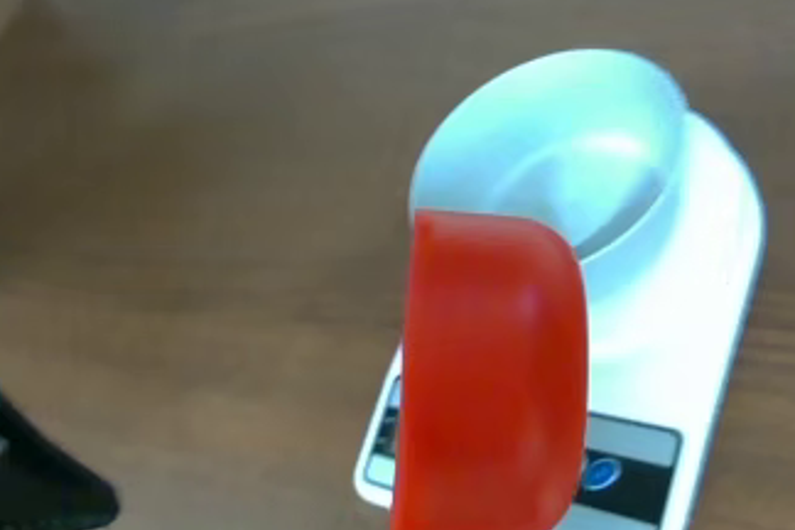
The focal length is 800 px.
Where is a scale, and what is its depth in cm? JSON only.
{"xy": [575, 148], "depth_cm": 38.1}
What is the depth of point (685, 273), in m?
0.331
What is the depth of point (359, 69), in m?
0.570
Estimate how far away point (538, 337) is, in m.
0.095
